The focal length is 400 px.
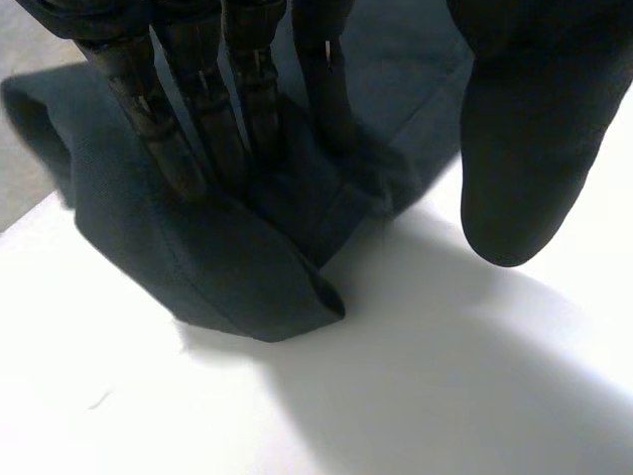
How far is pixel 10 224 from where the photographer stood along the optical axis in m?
0.631

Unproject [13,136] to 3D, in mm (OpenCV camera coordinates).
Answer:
(-458, -153, 597)

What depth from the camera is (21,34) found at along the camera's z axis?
1.853 ft

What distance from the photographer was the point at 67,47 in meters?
0.595

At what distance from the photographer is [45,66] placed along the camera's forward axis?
0.590 m

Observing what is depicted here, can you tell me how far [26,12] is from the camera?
0.559 m

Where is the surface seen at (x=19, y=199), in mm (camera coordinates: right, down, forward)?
(-473, -61, 628)

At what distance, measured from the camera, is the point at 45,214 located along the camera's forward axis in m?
0.596

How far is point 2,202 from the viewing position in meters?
0.618

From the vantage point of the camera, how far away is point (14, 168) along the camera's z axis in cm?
61.1

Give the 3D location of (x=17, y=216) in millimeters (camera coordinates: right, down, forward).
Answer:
(-480, -34, 633)

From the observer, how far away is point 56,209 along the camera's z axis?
0.590 metres
